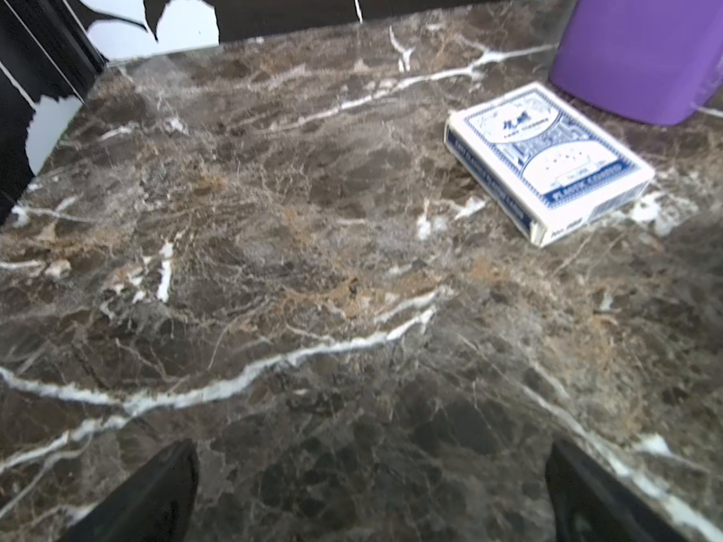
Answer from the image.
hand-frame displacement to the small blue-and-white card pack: Right by 10.0 centimetres, up by 3.9 centimetres and forward by 12.5 centimetres.
